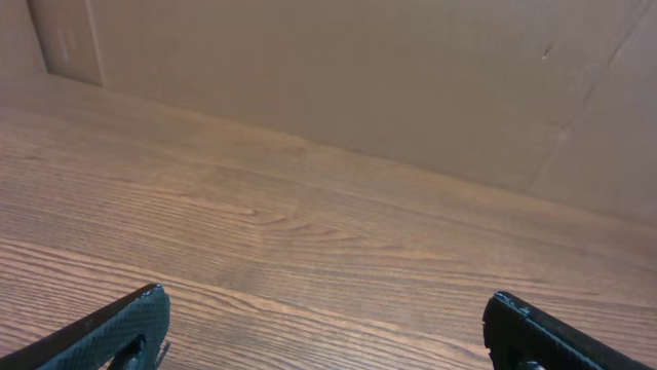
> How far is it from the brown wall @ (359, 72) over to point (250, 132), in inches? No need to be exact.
around 8 in
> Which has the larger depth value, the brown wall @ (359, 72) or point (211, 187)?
the brown wall @ (359, 72)
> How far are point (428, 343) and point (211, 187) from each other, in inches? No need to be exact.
around 12 in
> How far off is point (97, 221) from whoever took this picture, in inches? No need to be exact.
around 13 in
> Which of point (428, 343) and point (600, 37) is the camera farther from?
point (600, 37)
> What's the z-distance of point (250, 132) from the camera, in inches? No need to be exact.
around 23 in
